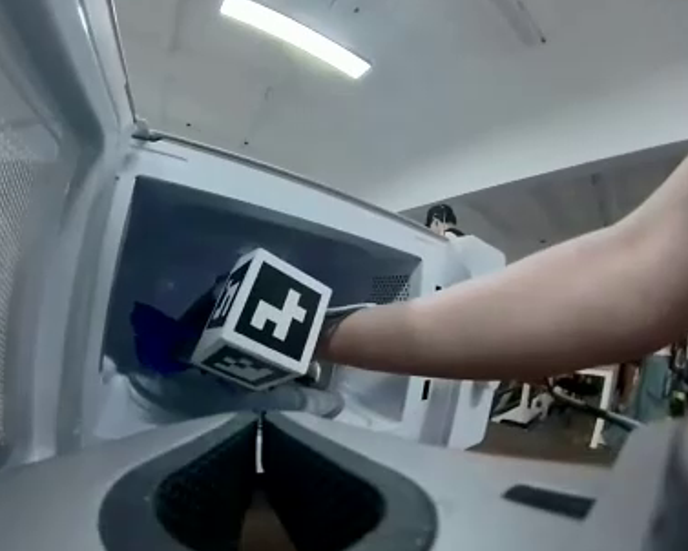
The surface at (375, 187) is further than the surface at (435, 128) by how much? roughly 66.0 centimetres
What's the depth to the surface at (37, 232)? roughly 6.3 centimetres
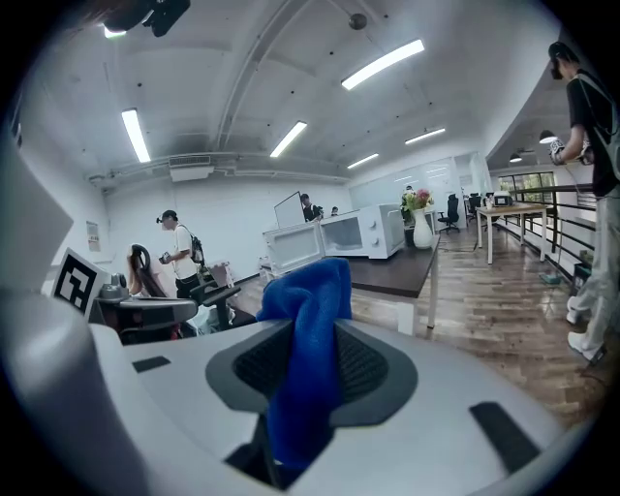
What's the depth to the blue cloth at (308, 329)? roughly 9.6 centimetres
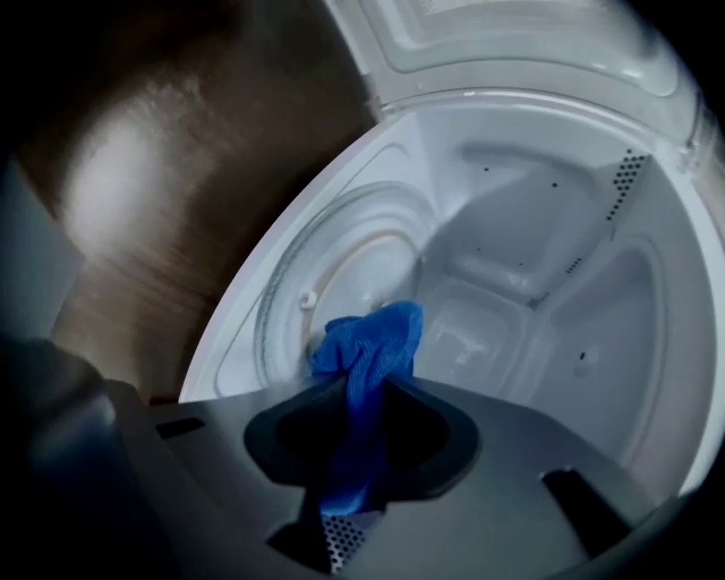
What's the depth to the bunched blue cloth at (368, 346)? roughly 10.2 centimetres
